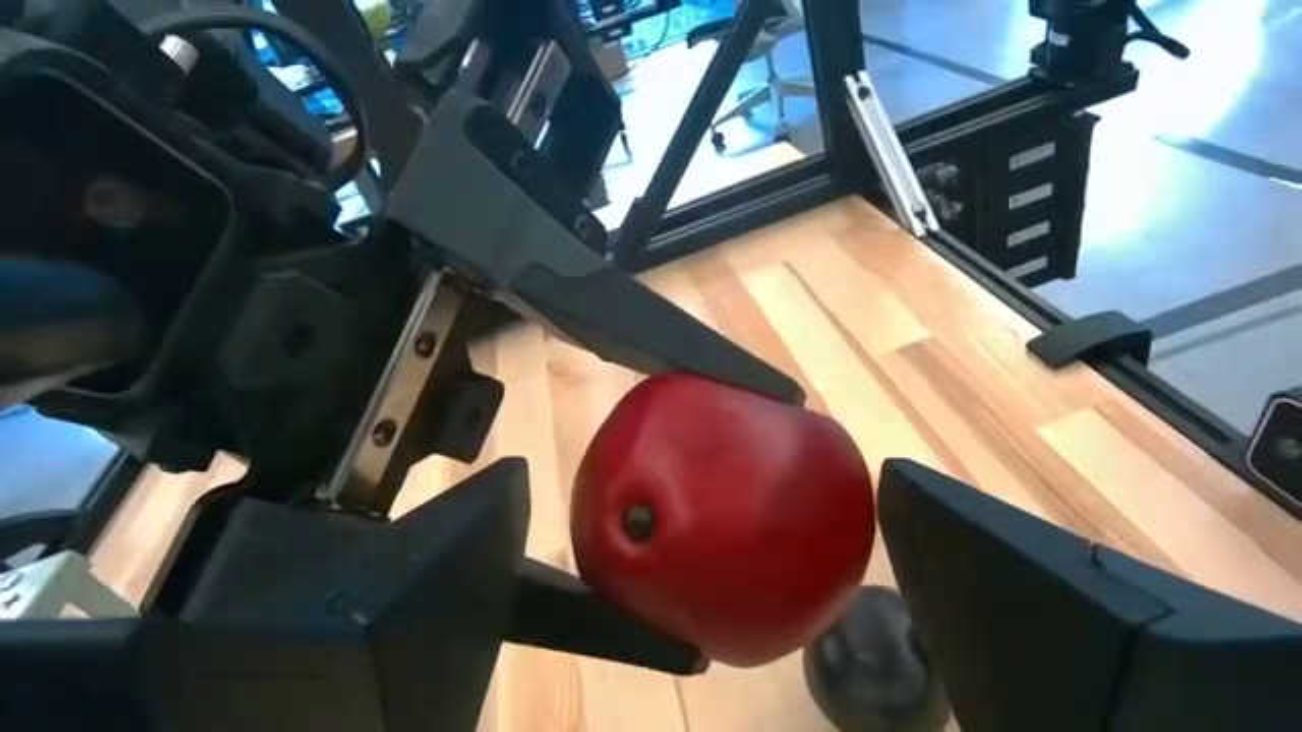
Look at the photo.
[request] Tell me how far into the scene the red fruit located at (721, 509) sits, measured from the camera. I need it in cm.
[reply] 10.0 centimetres.
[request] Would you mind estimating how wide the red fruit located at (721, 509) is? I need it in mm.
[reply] 50 millimetres.
